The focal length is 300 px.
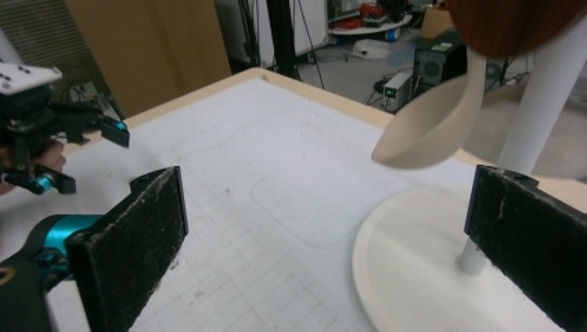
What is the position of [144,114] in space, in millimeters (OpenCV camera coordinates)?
(-329, -113, 660)

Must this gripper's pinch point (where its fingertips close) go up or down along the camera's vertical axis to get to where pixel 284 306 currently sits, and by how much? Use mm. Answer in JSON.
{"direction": "down", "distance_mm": 121}

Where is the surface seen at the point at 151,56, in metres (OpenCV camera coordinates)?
(-0.815, -0.626, 1.713)

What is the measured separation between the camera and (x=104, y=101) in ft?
6.588

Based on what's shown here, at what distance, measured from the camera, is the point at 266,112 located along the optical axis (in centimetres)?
56.2

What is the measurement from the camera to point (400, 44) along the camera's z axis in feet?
8.498

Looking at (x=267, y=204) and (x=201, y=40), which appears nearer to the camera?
(x=267, y=204)

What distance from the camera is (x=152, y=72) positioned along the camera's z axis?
1755 mm

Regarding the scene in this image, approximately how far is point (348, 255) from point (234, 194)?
0.170 metres

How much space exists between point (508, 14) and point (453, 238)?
220 millimetres

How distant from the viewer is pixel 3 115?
0.296 m

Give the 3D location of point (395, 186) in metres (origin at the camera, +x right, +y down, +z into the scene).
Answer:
(0.125, 0.026, 0.370)

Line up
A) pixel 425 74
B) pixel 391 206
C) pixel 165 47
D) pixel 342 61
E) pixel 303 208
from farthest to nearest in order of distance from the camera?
pixel 342 61, pixel 165 47, pixel 425 74, pixel 303 208, pixel 391 206

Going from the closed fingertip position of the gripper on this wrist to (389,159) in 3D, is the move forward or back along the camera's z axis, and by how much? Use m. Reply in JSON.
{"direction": "forward", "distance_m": 0.077}

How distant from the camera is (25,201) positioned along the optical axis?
1.454ft

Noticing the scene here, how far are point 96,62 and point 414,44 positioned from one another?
2.336 meters

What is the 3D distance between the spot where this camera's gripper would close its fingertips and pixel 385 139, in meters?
0.122

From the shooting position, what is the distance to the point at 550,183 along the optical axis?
345mm

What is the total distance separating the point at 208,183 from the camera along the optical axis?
0.420 m

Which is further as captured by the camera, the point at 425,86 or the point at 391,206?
the point at 425,86

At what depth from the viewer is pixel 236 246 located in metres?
0.328

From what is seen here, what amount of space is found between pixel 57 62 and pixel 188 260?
2.596m

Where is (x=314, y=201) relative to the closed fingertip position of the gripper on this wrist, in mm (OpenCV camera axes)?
(17, 37, 255)

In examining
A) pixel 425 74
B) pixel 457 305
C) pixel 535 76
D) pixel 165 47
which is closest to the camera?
pixel 535 76

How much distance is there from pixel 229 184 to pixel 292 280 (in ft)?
0.568

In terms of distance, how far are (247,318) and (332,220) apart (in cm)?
13.5

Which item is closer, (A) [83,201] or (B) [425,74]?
(A) [83,201]
